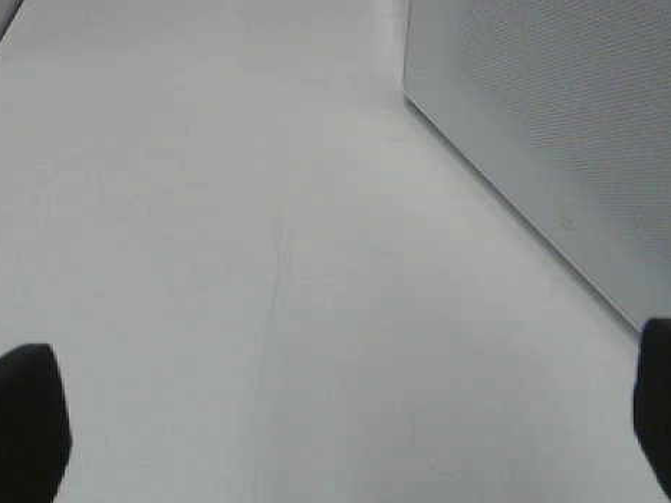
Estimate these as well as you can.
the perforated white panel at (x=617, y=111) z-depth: 346 mm.
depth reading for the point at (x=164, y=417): 395 mm.
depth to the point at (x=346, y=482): 371 mm.
